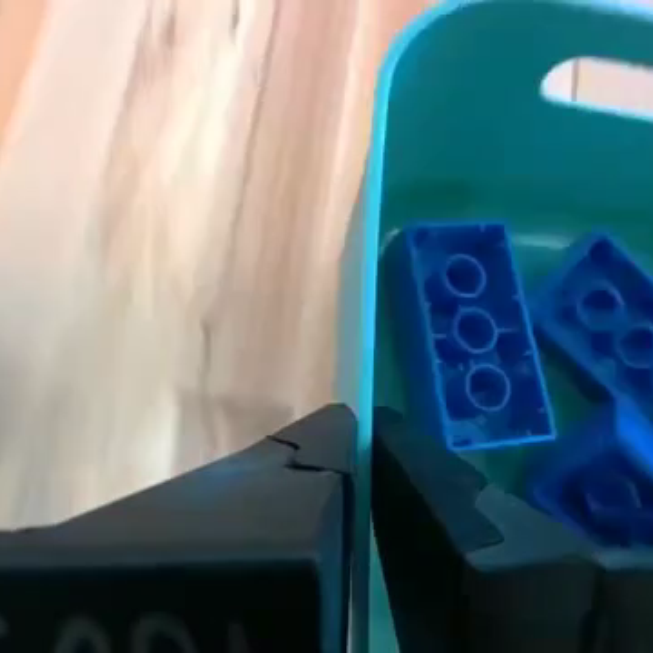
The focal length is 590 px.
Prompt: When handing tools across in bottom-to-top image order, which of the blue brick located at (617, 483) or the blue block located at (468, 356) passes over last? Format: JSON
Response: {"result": "the blue block"}

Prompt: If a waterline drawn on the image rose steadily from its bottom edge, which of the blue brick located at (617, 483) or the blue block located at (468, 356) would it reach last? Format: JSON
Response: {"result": "the blue block"}

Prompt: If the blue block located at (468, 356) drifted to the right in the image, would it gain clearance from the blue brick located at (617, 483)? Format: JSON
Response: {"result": "no"}

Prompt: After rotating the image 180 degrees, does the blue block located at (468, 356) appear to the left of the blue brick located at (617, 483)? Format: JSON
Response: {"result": "no"}

